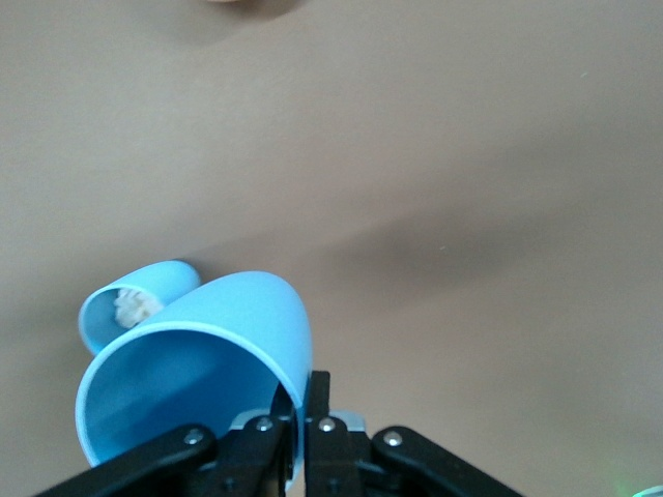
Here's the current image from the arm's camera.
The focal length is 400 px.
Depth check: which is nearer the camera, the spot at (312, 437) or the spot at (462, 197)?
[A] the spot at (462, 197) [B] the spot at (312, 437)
B
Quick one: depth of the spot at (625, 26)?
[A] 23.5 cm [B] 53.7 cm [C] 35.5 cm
C
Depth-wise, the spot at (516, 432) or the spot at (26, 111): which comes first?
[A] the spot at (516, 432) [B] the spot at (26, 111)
B
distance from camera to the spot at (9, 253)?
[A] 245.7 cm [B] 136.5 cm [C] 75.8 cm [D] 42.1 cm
D
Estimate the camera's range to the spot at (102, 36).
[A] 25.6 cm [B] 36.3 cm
B
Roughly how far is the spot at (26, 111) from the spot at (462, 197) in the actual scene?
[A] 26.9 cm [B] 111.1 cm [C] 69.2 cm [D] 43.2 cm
D
